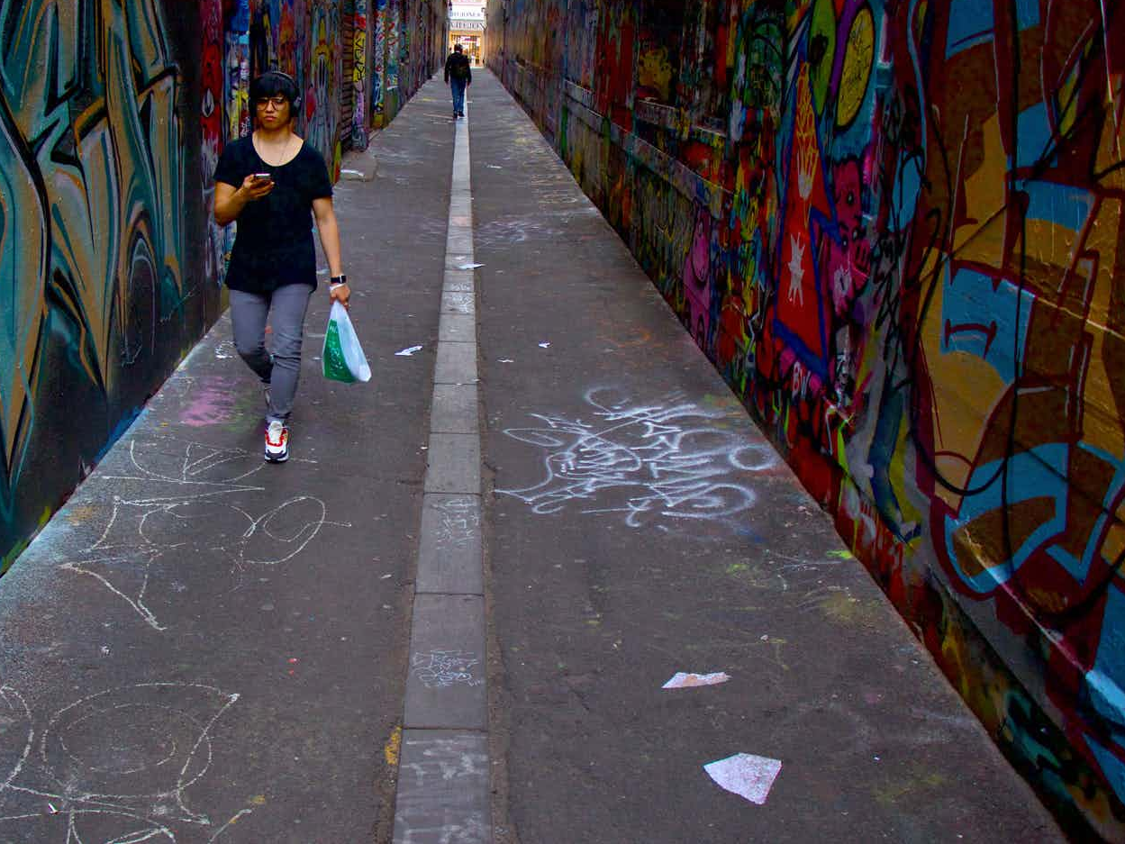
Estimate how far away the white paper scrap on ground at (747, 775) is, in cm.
338.3
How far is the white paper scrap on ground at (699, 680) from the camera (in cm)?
389.5
